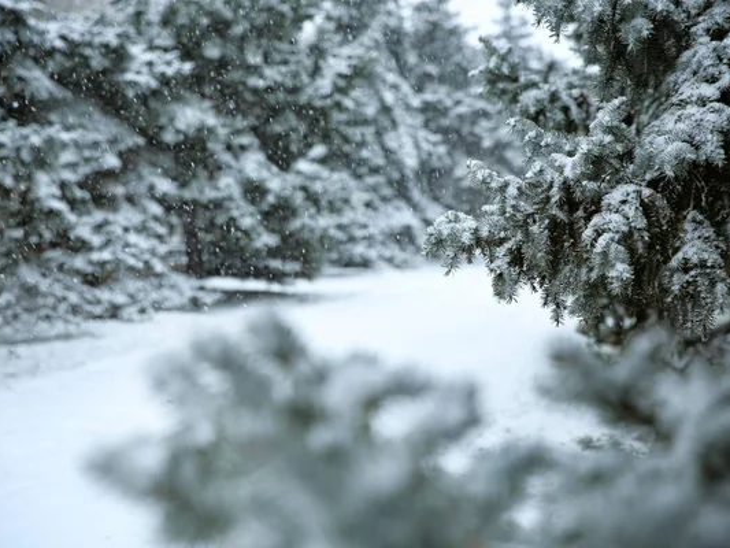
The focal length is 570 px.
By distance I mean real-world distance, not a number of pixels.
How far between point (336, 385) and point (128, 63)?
39.2 ft

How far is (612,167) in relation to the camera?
3167mm

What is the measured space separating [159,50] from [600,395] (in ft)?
44.3

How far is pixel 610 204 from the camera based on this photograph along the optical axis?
3.04 m

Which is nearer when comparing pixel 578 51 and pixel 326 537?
pixel 326 537

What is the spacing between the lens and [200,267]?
14055 mm

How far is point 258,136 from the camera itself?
14.8 meters

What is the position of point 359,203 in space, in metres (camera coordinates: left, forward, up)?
(0.18, 18.62, 2.31)

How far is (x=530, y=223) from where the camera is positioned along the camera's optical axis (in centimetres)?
333

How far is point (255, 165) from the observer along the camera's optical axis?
43.1ft

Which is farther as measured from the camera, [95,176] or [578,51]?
[95,176]

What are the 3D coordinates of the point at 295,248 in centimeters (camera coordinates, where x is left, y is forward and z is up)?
(168, 1360, 61)

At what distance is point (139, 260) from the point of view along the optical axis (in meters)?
10.8

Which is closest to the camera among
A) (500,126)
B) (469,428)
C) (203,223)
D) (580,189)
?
(469,428)

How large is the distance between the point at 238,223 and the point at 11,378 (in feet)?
20.4

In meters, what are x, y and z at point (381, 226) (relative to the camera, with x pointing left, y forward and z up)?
(-0.64, 22.25, 1.85)

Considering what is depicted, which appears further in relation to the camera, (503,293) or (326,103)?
(326,103)

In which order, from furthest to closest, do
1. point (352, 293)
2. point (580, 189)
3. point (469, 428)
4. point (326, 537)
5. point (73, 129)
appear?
point (352, 293)
point (73, 129)
point (580, 189)
point (469, 428)
point (326, 537)

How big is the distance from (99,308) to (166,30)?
271 inches

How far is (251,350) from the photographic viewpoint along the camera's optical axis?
99cm

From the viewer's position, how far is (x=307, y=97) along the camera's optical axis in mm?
14424

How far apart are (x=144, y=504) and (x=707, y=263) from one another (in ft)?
9.98

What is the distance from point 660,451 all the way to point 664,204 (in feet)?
7.41
